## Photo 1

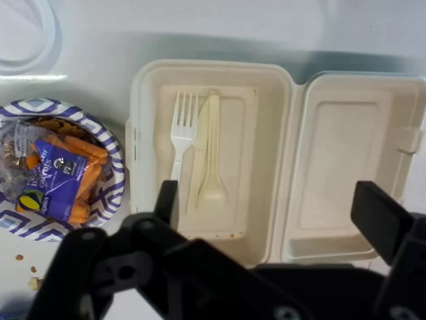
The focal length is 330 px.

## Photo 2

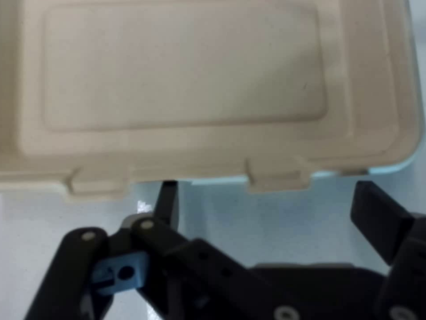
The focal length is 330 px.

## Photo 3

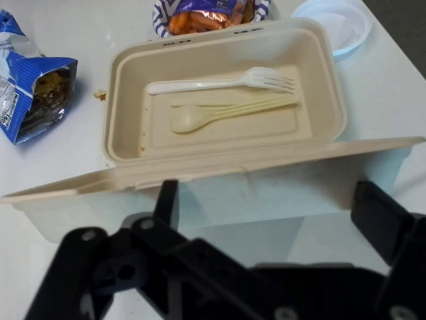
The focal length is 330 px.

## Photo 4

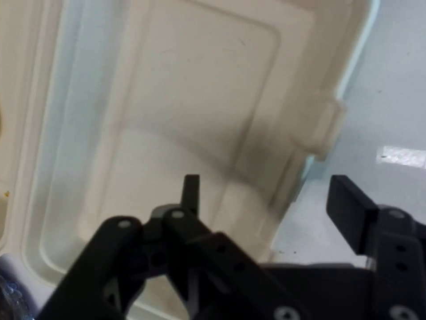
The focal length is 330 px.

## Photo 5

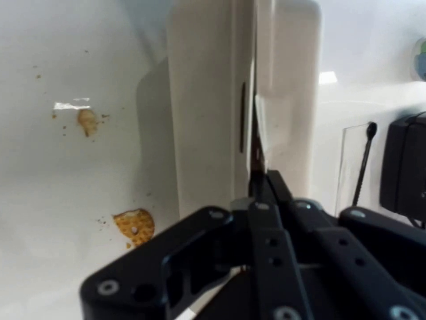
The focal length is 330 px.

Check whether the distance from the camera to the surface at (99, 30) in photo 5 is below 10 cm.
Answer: Nope
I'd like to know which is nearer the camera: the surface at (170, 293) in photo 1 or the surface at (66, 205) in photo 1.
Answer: The surface at (170, 293) in photo 1
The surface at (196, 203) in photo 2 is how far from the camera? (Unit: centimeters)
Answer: 19.9 cm
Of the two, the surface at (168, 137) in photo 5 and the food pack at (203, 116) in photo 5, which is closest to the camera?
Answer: The food pack at (203, 116) in photo 5
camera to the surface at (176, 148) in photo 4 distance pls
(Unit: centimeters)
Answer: 21.4 cm
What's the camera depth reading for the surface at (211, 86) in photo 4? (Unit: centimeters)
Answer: 19.9 cm
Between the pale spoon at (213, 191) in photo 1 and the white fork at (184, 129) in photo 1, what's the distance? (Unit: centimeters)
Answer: 8.2 cm
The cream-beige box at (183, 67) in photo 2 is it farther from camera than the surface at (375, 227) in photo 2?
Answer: Yep
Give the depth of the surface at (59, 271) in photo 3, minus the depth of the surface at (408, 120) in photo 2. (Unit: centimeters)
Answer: -8.7 cm
